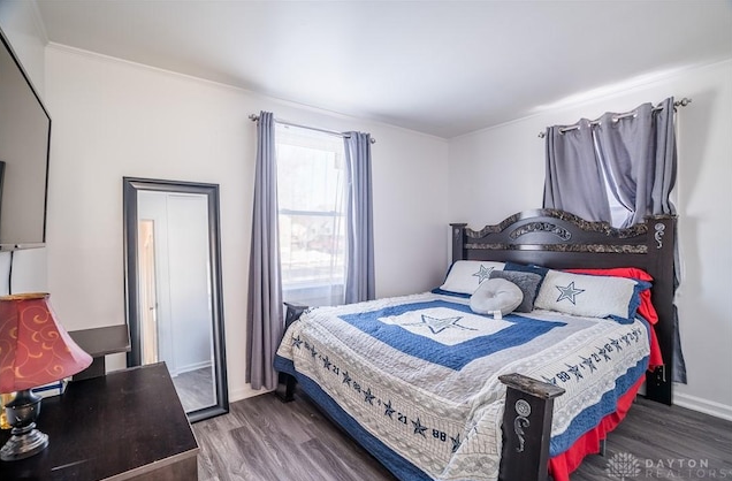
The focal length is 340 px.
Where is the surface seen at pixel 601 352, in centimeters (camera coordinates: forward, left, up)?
(179, -124, -59)

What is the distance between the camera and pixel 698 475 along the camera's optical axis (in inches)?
69.5

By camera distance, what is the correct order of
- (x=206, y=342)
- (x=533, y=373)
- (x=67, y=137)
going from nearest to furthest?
(x=533, y=373) < (x=67, y=137) < (x=206, y=342)

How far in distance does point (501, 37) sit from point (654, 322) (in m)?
2.21

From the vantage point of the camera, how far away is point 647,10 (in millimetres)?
1754

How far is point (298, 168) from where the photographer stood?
292 centimetres

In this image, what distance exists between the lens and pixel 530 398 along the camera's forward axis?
1164 millimetres

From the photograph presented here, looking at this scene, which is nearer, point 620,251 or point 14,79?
point 14,79

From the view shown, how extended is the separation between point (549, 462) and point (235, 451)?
5.52 ft

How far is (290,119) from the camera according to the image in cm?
289

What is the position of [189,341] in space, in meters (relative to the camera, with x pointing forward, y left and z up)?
(2.39, 1.25, -0.71)

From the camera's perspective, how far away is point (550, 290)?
2.68 metres

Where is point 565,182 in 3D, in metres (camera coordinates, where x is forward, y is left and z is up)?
(3.00, -1.76, 0.51)

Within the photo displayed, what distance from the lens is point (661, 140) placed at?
7.99ft

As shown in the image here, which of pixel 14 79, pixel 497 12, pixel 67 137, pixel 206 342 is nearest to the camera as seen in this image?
pixel 14 79

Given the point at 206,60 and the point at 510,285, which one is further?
the point at 510,285

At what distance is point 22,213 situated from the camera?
1.21 metres

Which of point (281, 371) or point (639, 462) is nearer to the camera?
point (639, 462)

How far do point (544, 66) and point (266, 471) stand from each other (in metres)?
3.03

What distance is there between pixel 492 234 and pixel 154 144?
3030 millimetres

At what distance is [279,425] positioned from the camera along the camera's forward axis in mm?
2283

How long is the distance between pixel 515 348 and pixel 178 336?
2.15 metres

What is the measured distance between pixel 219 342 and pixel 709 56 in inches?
151
